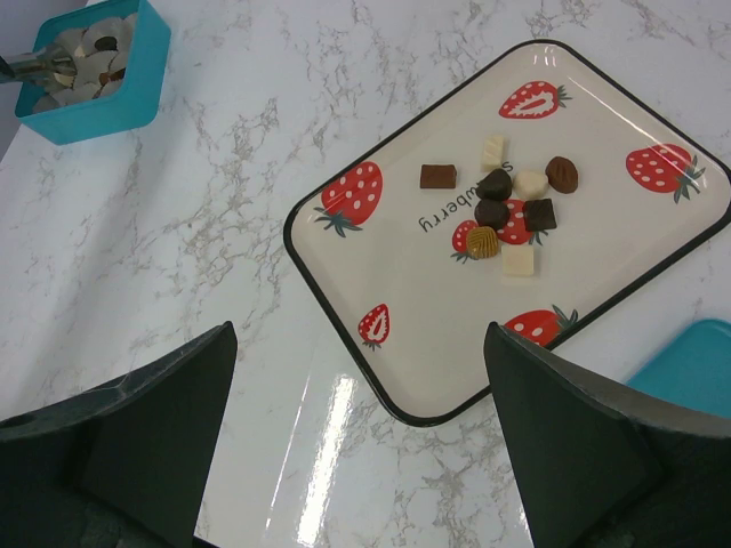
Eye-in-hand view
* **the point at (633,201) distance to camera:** 0.395 m.
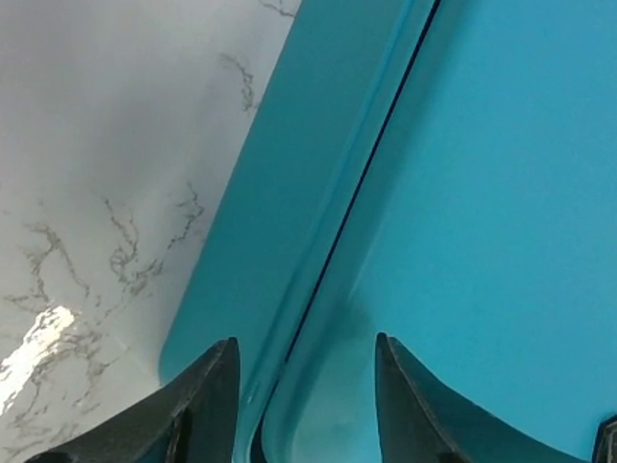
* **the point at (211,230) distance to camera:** 0.202 m.
